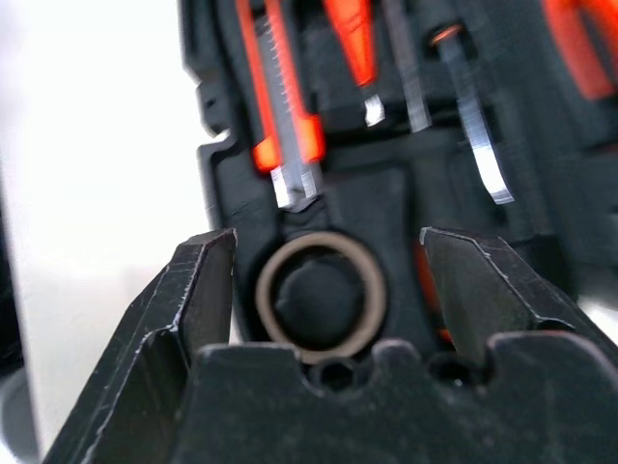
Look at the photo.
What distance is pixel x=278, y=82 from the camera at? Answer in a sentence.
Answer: It's roughly 0.153 meters from the lens.
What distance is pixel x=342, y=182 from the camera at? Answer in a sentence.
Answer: It's roughly 0.149 meters from the lens.
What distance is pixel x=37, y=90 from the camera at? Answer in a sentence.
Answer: It's roughly 0.182 meters from the lens.
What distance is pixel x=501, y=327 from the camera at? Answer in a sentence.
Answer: It's roughly 0.070 meters from the lens.
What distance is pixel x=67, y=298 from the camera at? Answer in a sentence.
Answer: It's roughly 0.162 meters from the lens.
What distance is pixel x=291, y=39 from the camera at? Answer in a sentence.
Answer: It's roughly 0.154 meters from the lens.
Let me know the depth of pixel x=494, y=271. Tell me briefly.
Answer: Roughly 0.072 meters.
